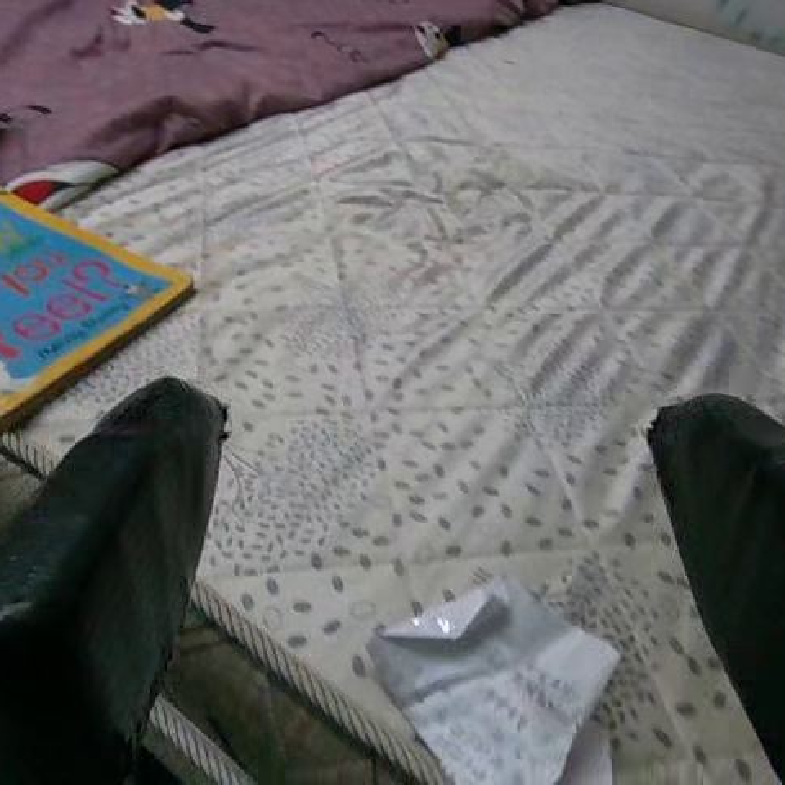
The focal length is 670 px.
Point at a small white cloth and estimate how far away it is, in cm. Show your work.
Pixel: (496, 679)
Opposite edges: (381, 681), (607, 681)
Apparent size = 607 - 381 = 226 px
True size: about 9.1 cm
Distance from the camera = focal length * true size / apparent size = 670 * 9.1 / 226 = 27.0 cm
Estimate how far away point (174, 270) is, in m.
0.473
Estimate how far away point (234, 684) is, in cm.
29.2
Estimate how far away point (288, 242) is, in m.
0.528
